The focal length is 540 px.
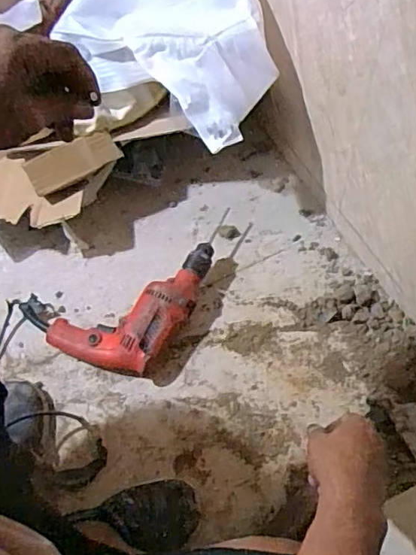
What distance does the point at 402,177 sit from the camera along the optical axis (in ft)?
2.35

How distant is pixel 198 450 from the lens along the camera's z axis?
2.551 ft

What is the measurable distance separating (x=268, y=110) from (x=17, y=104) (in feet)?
1.93

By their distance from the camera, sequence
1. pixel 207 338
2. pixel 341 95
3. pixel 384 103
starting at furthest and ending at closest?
pixel 207 338
pixel 341 95
pixel 384 103

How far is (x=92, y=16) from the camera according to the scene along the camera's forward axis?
0.85 meters

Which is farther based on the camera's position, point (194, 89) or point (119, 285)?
point (119, 285)

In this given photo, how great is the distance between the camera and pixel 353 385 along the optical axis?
2.619 ft

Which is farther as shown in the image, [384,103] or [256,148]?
[256,148]

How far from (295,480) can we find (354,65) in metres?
0.56

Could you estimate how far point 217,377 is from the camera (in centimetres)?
82.6

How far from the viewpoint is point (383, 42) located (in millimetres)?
654

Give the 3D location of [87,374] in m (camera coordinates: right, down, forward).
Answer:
(-0.189, 0.153, 0.848)

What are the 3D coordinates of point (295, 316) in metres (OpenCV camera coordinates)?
(0.139, 0.063, 0.864)

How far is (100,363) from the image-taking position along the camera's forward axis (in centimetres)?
84.4

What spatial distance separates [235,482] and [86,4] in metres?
0.74

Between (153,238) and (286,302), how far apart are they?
0.26 metres

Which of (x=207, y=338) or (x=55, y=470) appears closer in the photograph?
(x=55, y=470)

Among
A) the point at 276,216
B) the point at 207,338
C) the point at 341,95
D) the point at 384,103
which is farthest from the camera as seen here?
the point at 276,216

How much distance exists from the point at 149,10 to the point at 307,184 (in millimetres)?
385

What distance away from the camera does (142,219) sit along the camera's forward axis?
0.97 metres

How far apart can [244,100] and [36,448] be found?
58.8 cm

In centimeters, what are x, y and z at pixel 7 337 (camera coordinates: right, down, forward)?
(-32.7, 9.8, 88.5)

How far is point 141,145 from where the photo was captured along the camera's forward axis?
995mm
